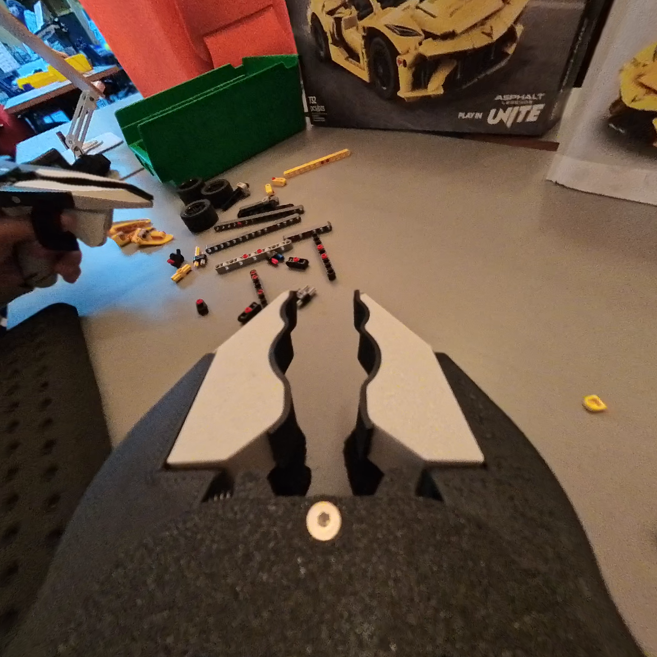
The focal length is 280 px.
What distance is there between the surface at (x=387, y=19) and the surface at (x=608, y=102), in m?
0.285
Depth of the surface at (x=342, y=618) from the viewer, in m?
0.040
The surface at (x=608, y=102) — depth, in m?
0.218
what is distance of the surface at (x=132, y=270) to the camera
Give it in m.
0.356
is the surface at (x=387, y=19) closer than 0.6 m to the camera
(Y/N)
Y
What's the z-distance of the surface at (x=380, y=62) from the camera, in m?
0.383
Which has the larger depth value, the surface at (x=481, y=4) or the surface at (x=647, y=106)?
surface at (x=481, y=4)
